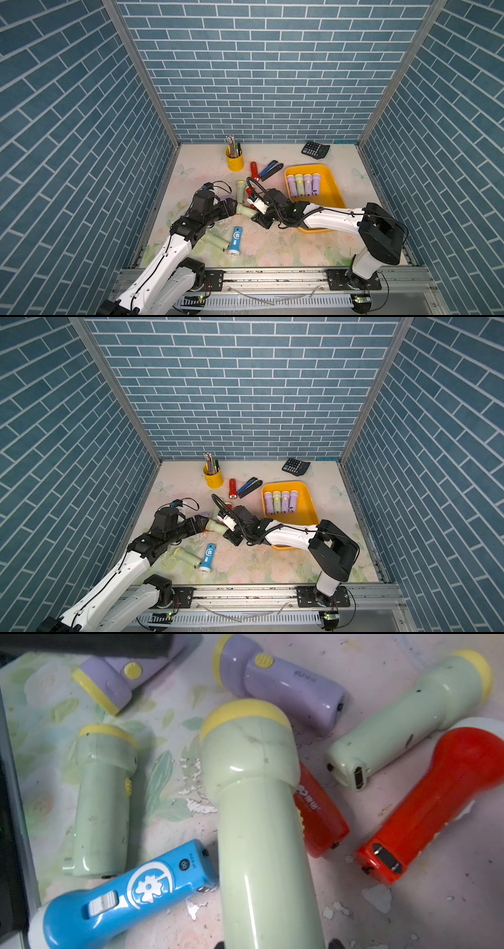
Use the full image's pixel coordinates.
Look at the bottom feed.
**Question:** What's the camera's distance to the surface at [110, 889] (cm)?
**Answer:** 17 centimeters

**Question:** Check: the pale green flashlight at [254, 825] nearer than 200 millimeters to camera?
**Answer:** yes

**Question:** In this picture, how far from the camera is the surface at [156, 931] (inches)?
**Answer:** 7 inches

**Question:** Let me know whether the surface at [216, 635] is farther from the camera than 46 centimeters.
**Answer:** no

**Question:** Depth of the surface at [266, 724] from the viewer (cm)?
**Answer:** 11 centimeters

